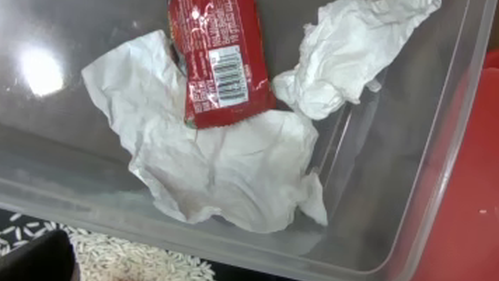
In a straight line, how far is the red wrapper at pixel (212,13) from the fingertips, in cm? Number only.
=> 17.9
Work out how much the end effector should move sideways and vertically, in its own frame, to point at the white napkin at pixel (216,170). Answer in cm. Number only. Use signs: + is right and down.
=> -4.6, 8.1
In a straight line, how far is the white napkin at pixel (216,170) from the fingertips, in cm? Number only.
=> 16.9
